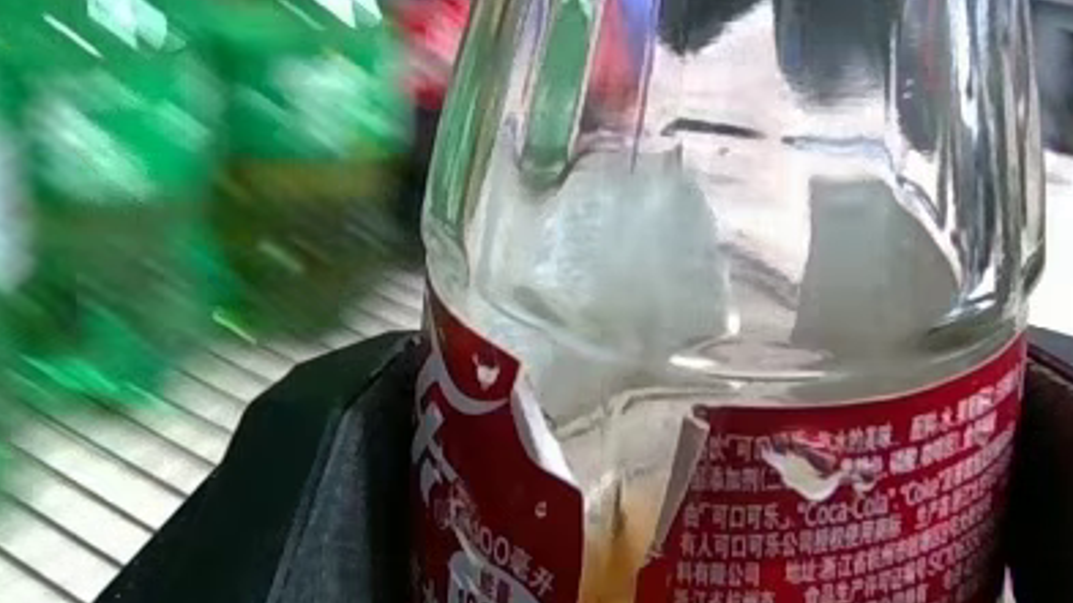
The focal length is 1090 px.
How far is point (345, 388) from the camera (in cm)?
8.3
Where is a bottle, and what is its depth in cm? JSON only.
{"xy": [809, 413], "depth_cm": 7.0}
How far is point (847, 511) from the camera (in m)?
0.071
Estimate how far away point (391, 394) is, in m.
0.087
